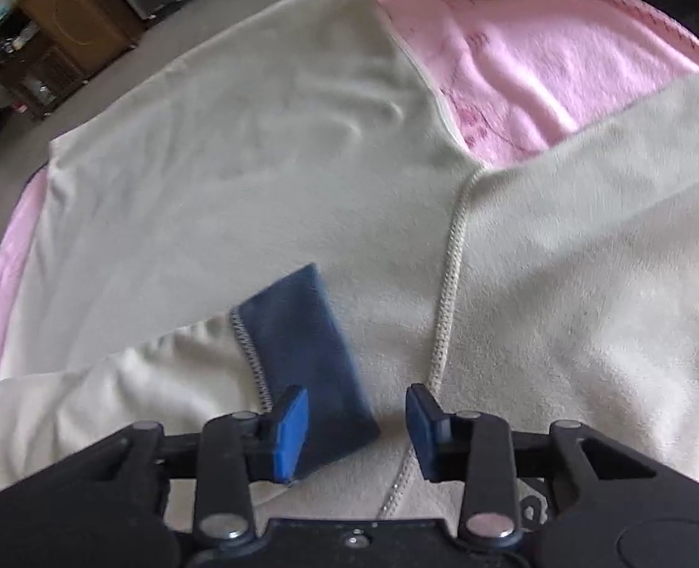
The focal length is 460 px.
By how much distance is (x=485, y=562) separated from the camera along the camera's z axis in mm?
49

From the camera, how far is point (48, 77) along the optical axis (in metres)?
1.766

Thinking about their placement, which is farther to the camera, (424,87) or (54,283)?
(54,283)

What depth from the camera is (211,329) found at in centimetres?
21.8

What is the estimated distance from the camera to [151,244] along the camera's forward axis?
27.4 centimetres

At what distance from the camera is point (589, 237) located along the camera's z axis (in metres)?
0.160

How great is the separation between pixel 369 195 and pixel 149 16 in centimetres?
221.9

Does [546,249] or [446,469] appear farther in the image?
[546,249]

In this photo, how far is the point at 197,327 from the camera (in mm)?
223

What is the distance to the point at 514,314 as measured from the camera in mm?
159

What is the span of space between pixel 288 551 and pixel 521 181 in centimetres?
17.1

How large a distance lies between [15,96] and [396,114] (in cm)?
257.2

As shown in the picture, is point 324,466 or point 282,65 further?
point 282,65

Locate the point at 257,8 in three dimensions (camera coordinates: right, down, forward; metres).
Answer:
(-0.325, -0.958, 1.355)

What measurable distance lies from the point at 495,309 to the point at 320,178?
121 millimetres

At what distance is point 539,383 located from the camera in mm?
144

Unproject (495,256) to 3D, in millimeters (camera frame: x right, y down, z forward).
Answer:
(57, -11, 173)

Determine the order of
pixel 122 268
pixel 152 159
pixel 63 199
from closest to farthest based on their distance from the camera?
pixel 122 268 < pixel 152 159 < pixel 63 199

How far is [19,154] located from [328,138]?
2.499 meters

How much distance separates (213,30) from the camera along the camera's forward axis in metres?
1.416

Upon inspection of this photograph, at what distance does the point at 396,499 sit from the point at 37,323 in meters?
0.311

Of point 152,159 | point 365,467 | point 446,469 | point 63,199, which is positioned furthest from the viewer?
point 63,199

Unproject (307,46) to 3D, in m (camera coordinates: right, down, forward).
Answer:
(-0.032, -0.180, 0.312)
